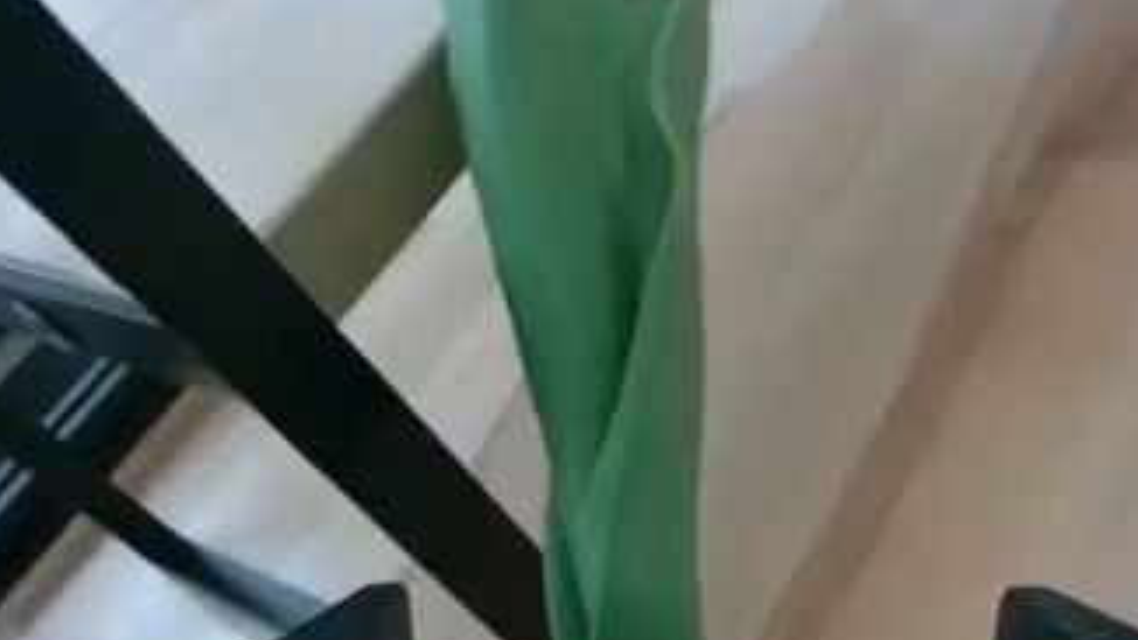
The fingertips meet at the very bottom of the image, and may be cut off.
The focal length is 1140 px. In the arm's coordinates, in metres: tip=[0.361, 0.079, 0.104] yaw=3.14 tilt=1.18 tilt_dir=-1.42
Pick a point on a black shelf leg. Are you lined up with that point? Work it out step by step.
Black shelf leg: pixel (232, 372)
Going straight down, the gripper lands at: (710, 635)
Error right in the picture ≈ -0.033 m
Error up in the picture ≈ 0.013 m
Picture right, in the arm's axes = (cos(yaw), sin(yaw)) = (cos(3.14), sin(3.14)) = (-1.000, 0.002)
Picture up, in the arm's axes = (-sin(yaw), cos(yaw)) = (-0.002, -1.000)
Move = error right × picture right + error up × picture up = -0.033 × (-1.000, 0.002) + 0.013 × (-0.002, -1.000) = (0.033, -0.013) m
Goal = tip + move = (0.361, 0.079) + (0.033, -0.013) = (0.394, 0.066) m
Length of the move = √(0.033² + (-0.013)²) = 0.035 m
Lined up (within 0.02 m)? 0.035 ≥ 0.02, so no
